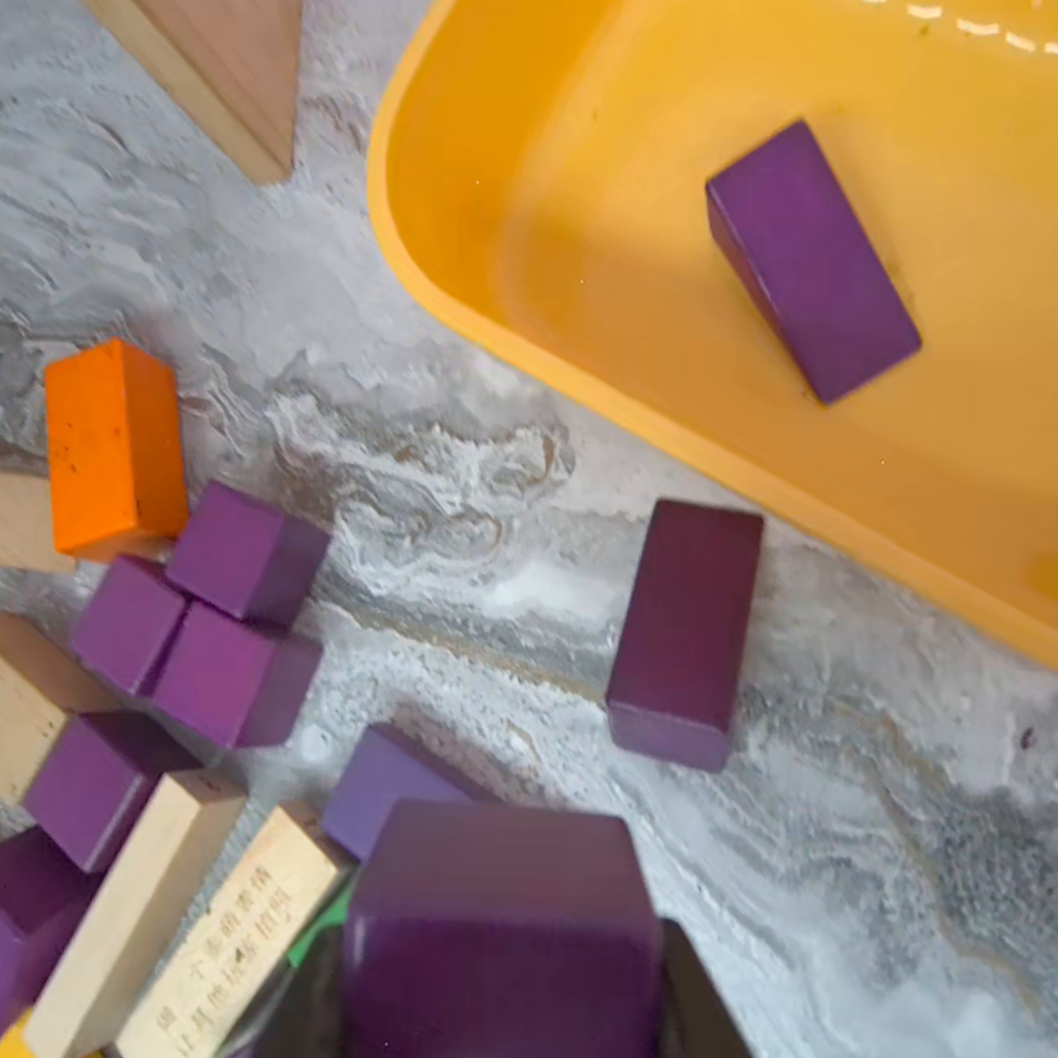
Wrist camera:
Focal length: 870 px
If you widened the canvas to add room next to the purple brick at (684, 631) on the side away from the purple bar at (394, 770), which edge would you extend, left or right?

right

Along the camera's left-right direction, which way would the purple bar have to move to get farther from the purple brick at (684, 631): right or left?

left

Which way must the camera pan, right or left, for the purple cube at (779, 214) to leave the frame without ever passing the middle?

left

